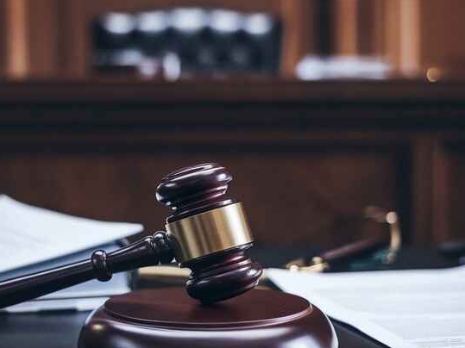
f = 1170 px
The dark wood gavel at [183, 239] lies at roughly 0.73 metres from the camera.
The distance from the camera to the black leather chair is 3.19 metres.
Pixel [261, 193] appears at a camera distance of 1.70 metres.
In this image, the depth of the round sound block is roughly 0.70 metres.
In this photo, of pixel [382, 34] and pixel [83, 159], the more distant one is pixel [382, 34].
